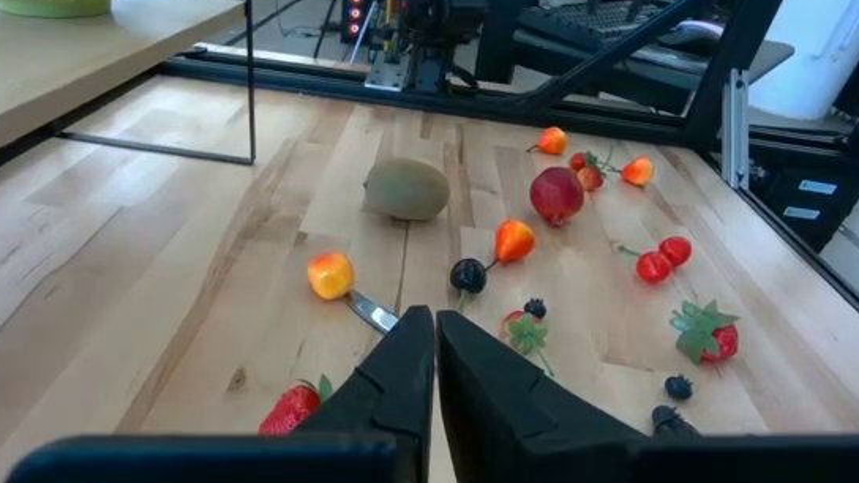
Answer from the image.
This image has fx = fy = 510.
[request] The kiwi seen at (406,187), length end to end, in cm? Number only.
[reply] 7.1
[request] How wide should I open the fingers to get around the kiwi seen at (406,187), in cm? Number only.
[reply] 4.9
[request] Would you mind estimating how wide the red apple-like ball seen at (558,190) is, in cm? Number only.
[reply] 4.4
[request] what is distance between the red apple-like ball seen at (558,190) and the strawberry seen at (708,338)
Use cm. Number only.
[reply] 17.2
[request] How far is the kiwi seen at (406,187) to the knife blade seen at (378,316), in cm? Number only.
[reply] 13.1
